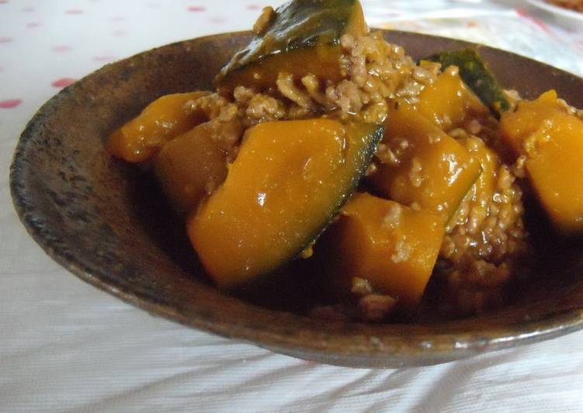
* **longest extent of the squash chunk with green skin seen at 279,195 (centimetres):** 5.0
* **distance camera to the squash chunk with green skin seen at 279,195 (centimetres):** 18.8
